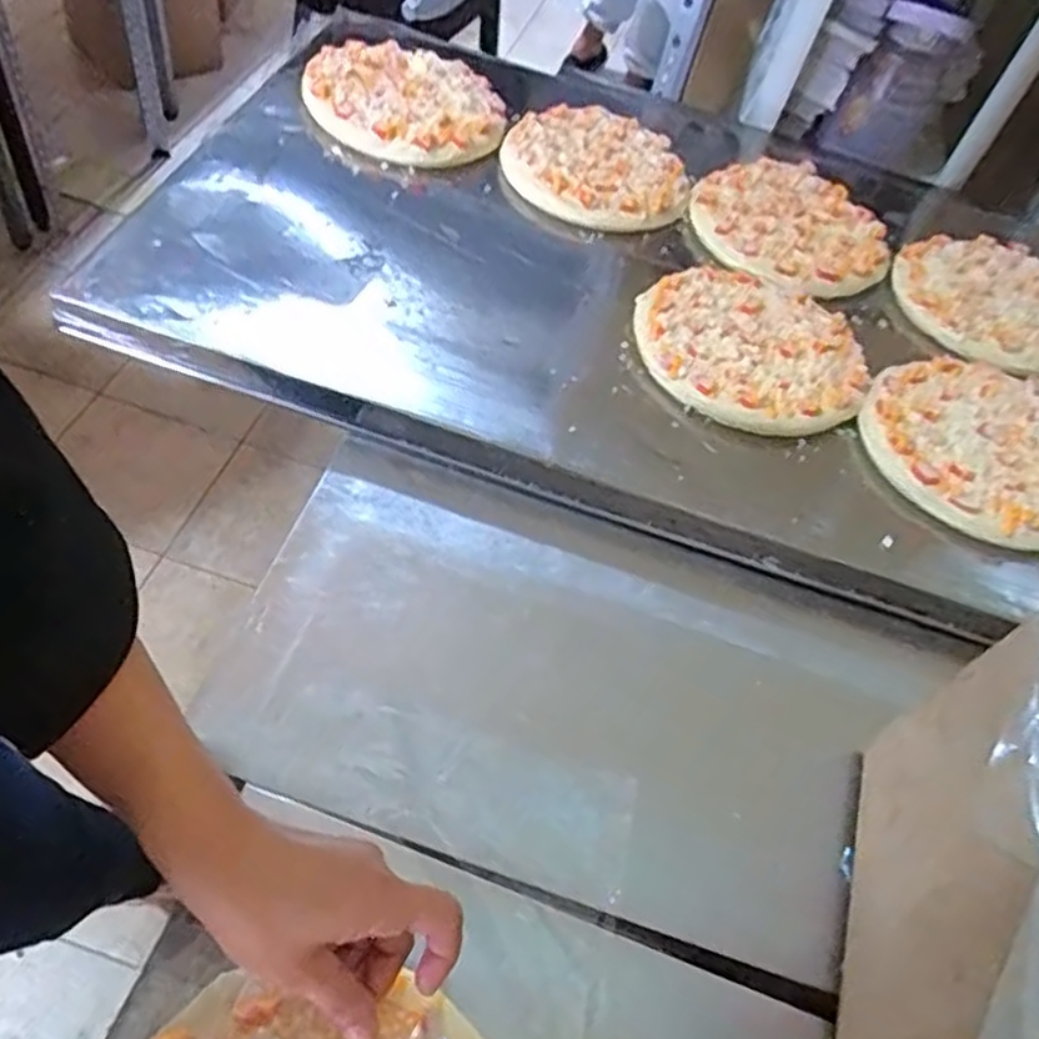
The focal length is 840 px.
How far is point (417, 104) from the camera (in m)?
0.838
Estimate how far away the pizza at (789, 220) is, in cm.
83.9
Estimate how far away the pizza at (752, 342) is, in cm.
72.3
